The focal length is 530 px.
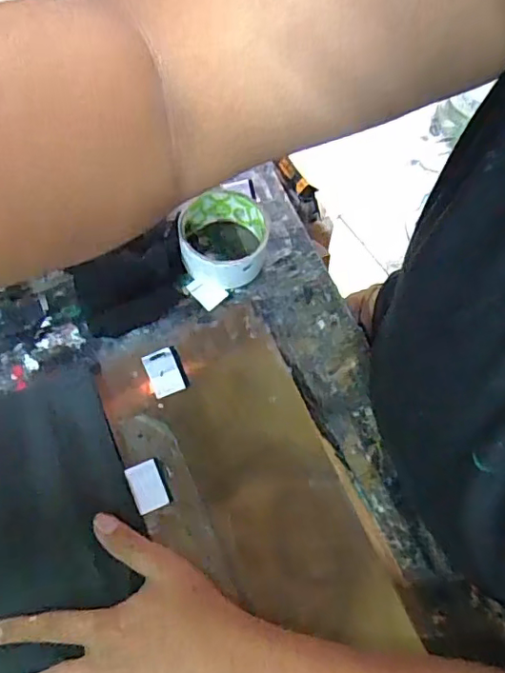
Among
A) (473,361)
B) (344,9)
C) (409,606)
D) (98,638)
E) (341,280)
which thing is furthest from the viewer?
(341,280)

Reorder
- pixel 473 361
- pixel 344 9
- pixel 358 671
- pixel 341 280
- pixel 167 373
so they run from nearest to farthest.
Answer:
pixel 344 9, pixel 473 361, pixel 358 671, pixel 167 373, pixel 341 280

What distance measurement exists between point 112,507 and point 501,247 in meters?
0.351

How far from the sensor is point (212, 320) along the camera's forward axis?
504mm

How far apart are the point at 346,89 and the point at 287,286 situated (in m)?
0.312

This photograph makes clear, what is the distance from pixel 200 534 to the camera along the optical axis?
1.427 feet

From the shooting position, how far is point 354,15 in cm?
19.3

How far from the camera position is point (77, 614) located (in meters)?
0.393

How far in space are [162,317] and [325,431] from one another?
184 millimetres

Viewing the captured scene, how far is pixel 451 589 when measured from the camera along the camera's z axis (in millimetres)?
413

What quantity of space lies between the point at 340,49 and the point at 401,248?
1.335 meters

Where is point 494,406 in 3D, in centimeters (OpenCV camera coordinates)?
(12.6, 3.7, 27.4)

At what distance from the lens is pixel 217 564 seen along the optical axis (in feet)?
1.395

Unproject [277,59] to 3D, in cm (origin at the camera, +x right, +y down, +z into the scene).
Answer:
(1.0, -10.6, 20.5)

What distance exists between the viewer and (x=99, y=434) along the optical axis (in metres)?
0.455

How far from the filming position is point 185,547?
42.8 centimetres

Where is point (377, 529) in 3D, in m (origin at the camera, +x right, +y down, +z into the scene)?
(0.104, 0.160, 0.436)

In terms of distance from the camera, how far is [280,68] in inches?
8.12

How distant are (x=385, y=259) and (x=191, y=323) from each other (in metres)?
1.083

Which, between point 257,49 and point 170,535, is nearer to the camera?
point 257,49

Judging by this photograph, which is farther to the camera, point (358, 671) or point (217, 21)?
point (358, 671)

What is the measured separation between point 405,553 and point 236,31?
39.0 cm

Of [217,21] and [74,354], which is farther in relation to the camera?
[74,354]
